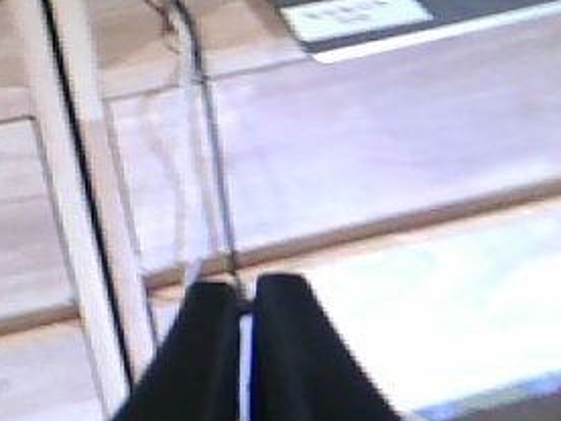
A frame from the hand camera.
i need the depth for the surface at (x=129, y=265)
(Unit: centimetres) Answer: 68.3
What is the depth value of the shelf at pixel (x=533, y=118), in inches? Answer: 28.1
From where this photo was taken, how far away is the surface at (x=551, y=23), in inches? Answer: 26.7
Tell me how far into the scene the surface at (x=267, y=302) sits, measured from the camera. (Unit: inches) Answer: 4.3
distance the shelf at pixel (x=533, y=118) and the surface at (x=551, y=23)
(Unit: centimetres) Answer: 7.2
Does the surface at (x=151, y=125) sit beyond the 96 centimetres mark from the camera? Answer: No
